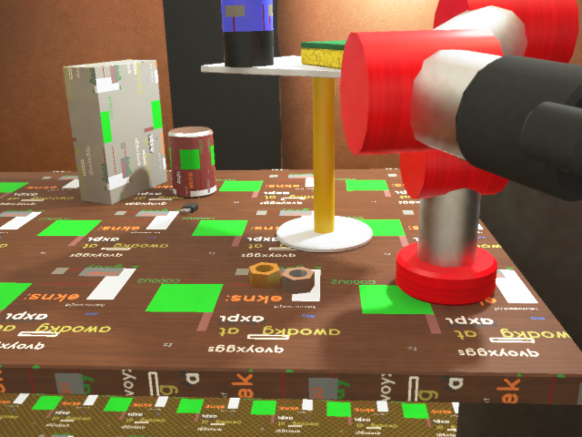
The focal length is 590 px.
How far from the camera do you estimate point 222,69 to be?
2.342 feet

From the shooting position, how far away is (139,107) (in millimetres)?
1000

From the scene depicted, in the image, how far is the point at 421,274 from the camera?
1.980ft

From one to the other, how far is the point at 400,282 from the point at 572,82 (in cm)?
38.1

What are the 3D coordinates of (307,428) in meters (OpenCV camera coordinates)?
(0.051, 0.644, 1.810)

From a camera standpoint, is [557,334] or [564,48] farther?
[557,334]

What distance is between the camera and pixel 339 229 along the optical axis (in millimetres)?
804

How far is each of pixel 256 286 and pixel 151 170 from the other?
1.561 feet

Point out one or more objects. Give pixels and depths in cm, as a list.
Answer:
- can [192,162]: 96.4 cm
- nut [298,280]: 63.3 cm
- box [115,128]: 95.2 cm

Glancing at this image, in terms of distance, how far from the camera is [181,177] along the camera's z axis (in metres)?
0.975

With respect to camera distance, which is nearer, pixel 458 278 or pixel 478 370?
pixel 478 370

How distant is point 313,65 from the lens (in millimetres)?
682

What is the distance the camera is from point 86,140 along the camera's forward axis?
3.096ft

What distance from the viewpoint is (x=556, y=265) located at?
76.5 centimetres

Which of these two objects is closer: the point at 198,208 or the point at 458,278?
the point at 458,278

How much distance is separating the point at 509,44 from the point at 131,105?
0.696 m

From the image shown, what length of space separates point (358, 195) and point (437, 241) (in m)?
0.386

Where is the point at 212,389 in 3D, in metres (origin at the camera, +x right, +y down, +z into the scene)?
(-0.068, 0.148, 0.510)
